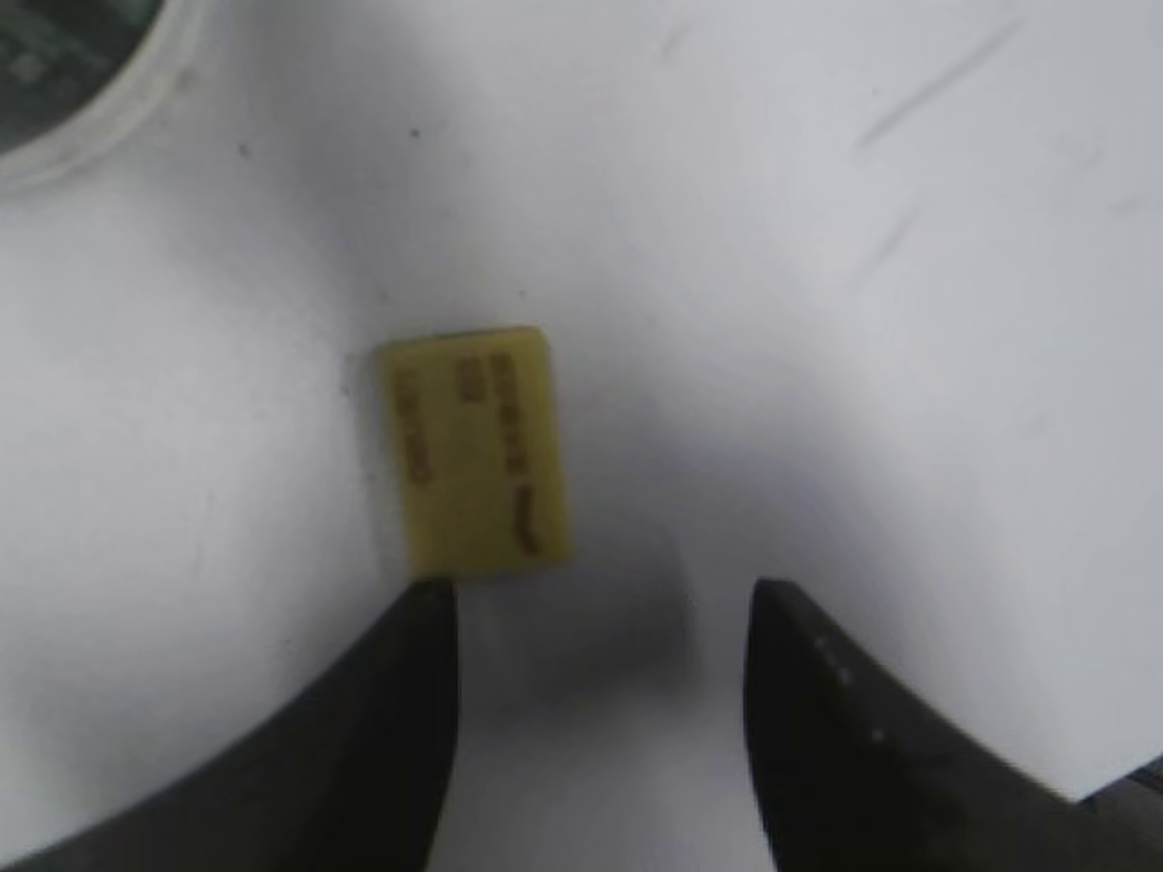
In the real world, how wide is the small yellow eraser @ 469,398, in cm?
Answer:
2.1 cm.
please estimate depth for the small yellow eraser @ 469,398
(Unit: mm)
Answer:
113 mm.
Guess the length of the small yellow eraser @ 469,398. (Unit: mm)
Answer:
32 mm.
